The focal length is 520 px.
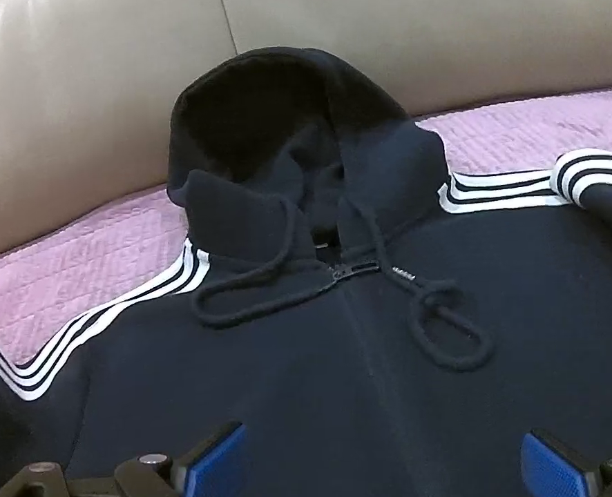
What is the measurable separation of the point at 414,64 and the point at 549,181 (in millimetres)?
227

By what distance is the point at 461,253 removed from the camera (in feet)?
1.069

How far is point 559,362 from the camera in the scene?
232mm

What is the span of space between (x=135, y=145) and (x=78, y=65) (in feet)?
0.371

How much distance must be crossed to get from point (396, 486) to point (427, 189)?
0.236m

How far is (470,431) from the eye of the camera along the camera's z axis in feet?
0.710

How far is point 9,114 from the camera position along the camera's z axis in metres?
0.498

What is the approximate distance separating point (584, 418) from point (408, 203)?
8.32 inches

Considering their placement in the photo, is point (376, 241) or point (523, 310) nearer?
point (523, 310)

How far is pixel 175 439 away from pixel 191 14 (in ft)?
1.361

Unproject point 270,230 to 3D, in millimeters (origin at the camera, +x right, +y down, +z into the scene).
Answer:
(-26, -13, 376)

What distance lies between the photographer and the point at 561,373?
0.227 m

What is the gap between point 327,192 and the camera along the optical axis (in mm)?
433

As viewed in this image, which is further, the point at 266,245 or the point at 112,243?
the point at 112,243

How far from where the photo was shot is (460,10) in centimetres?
50.8

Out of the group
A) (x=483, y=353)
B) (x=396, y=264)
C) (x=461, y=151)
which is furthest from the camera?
(x=461, y=151)

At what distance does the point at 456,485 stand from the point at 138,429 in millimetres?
175

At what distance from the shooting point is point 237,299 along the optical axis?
0.344 meters

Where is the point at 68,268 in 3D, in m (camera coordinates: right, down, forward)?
(-0.235, 0.014, 0.471)

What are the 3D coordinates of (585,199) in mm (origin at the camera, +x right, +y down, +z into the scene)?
(189, -38, 317)

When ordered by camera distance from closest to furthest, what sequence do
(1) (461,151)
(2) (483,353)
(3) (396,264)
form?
1. (2) (483,353)
2. (3) (396,264)
3. (1) (461,151)

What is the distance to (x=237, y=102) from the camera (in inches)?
18.87
